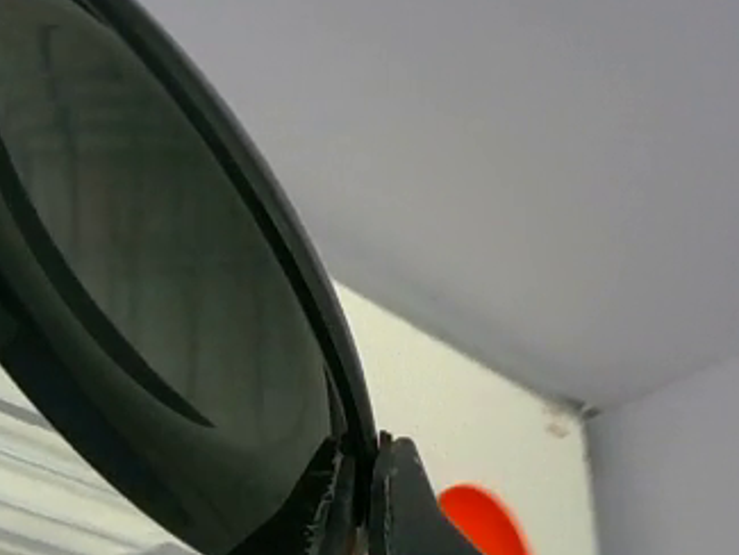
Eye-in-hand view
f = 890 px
The spot at (562, 360) is less than 420 mm from camera, true? (Y/N)

N

Please give distance of the spot at (60, 374) from the spot at (376, 451). Answer in millimetres.

100

Kindly provide the distance between the spot at (726, 440) and the spot at (37, 476). Answer in millimetres.

609

how far away is the spot at (60, 374) from the camera in this shot
Answer in millimetres.

208

